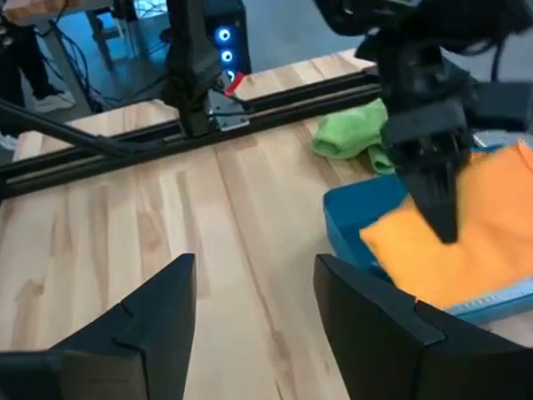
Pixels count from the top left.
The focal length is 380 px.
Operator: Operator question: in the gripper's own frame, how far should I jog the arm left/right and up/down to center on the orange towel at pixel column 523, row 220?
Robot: 0.218 meters right, 0.057 meters down
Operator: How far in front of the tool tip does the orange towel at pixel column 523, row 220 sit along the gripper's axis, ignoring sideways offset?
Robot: 0.170 meters
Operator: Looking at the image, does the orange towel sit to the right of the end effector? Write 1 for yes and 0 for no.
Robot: 1
